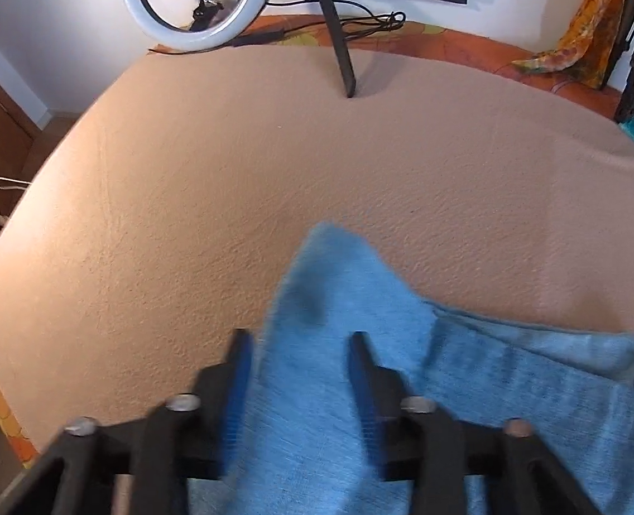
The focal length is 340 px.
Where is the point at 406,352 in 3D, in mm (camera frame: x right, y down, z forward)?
(47, 49, 170)

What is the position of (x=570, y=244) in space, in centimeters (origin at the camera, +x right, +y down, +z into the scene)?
(19.3, -0.9, 20.9)

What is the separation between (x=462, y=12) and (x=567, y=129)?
7.67 inches

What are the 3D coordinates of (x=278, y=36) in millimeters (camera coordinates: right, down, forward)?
(-46, -287, 379)

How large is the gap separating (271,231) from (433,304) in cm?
12.9

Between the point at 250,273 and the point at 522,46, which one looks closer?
the point at 250,273

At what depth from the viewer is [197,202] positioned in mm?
286

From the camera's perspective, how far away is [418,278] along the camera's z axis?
0.725 feet

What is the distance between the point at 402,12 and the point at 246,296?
1.246 feet

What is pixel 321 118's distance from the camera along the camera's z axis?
30.3 cm

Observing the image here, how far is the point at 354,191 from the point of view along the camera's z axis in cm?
26.3

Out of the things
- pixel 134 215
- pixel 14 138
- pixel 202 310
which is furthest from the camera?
pixel 14 138

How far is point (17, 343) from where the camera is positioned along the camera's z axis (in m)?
0.26

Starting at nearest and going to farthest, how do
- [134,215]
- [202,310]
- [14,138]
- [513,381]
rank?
[513,381]
[202,310]
[134,215]
[14,138]

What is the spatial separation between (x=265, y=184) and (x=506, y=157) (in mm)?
206

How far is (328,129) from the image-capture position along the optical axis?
295 millimetres

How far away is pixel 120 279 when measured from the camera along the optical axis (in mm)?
263

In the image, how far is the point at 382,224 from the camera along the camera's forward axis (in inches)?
9.70

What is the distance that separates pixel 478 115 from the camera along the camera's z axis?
0.883 feet

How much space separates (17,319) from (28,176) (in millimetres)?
969

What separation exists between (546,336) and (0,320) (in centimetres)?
52.8

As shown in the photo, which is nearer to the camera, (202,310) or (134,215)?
(202,310)
